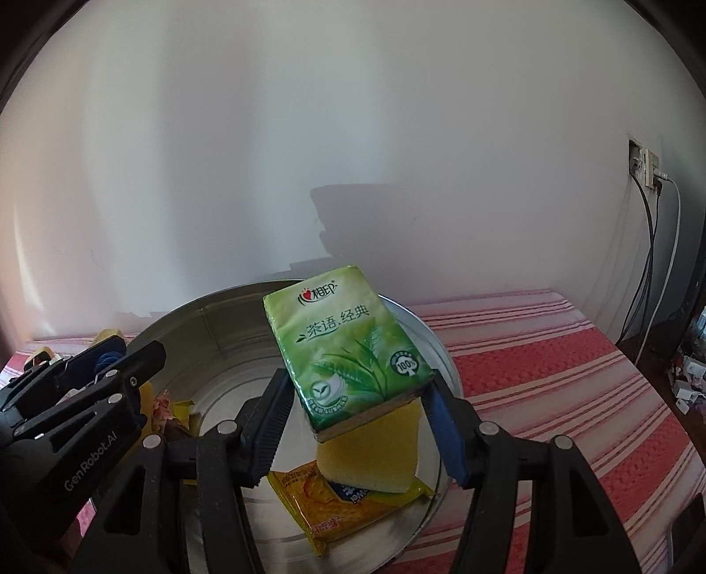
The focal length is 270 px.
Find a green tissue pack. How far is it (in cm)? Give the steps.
Pixel: (354, 365)
Opposite edges: (288, 371), (398, 323)
Size in pixels = √((398 - 288)² + (371 - 323)²) = 120 px
Real size ≈ 5.1 cm
Distance from the camera = focal length × real size / size in pixels = 270 × 5.1 / 120 = 11.5 cm
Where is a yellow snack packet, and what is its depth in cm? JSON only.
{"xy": [329, 511], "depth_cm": 11.6}
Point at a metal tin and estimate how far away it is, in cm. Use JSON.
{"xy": [224, 355], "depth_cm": 25.8}
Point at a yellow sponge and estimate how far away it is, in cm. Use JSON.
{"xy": [373, 457], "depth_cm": 12.6}
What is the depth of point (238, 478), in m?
0.06
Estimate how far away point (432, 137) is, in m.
0.24
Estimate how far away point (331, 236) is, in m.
0.29
